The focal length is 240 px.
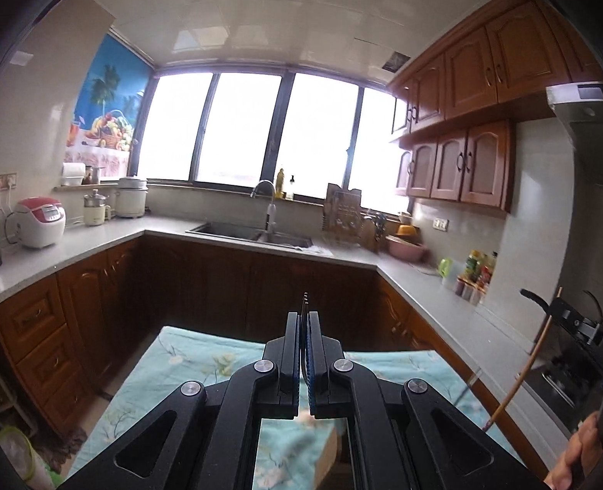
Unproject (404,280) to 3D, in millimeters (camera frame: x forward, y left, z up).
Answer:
(1049, -487, -164)

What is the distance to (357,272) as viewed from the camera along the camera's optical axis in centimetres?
127.2

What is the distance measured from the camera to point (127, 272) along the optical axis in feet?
3.719

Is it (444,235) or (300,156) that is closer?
(444,235)

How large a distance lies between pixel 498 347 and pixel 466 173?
34.33 inches

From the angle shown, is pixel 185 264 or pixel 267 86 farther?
pixel 267 86

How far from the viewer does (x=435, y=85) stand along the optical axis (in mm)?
1083

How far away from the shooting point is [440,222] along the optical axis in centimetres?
150.9

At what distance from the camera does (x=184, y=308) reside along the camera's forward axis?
1347 mm

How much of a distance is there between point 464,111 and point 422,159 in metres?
0.599

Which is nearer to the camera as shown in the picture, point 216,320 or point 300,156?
point 216,320

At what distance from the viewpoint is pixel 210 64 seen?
1.630 meters

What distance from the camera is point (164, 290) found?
4.336ft

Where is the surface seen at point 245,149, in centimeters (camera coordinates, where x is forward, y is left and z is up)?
(195.9, 48.8, 84.8)

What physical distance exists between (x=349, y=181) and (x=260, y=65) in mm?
1395

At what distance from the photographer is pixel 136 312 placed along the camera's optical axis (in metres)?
1.241

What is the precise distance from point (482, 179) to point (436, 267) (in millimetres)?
748

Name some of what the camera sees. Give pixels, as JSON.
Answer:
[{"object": "light-blue floral cloth", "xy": [175, 365]}, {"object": "chopstick", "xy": [526, 368]}, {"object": "fork", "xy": [305, 302]}]
